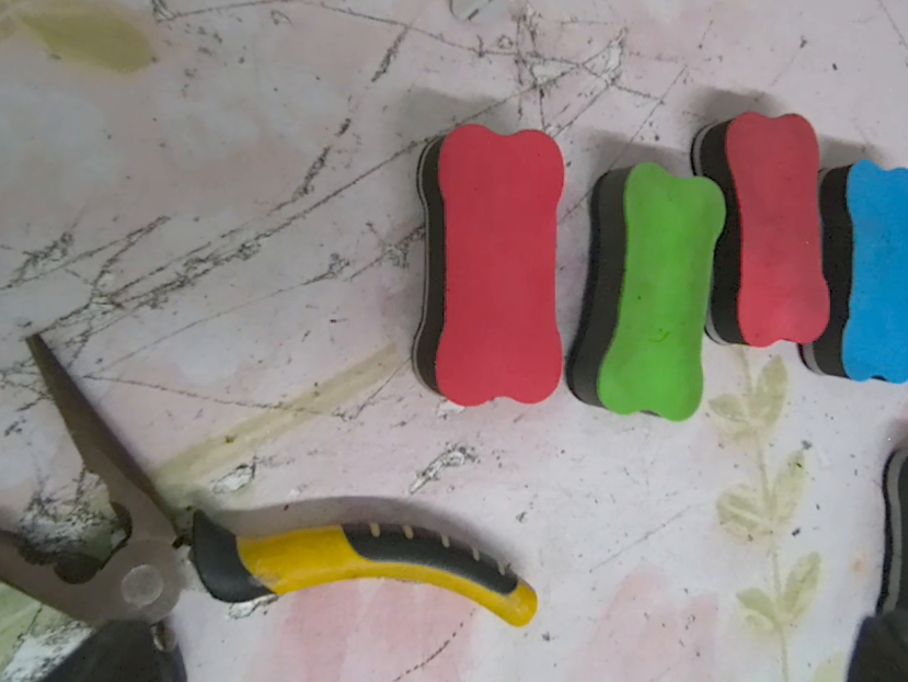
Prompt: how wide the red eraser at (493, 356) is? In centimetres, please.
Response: Just about 3.5 cm.

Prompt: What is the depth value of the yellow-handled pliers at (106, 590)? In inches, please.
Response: Somewhere near 6.8 in.

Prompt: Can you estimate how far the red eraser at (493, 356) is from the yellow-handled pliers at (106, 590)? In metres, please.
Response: That's roughly 0.105 m.

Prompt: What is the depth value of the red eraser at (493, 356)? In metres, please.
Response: I'd estimate 0.201 m.

